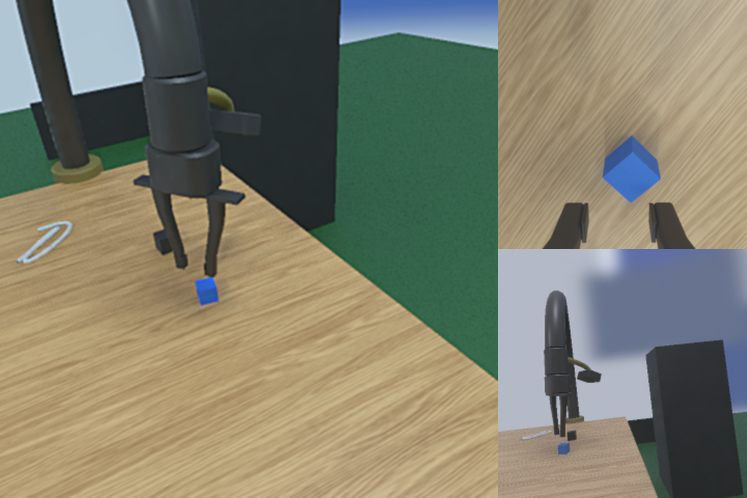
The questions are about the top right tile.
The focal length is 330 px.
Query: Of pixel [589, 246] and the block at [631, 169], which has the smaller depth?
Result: The block at [631, 169]
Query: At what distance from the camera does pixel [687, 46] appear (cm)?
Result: 16.4 centimetres
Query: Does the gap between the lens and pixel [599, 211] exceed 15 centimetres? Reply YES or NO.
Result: YES
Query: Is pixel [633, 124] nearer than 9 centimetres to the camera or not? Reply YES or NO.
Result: NO
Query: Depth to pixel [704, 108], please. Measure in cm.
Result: 17.6 centimetres
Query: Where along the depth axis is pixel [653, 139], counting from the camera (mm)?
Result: 183 millimetres
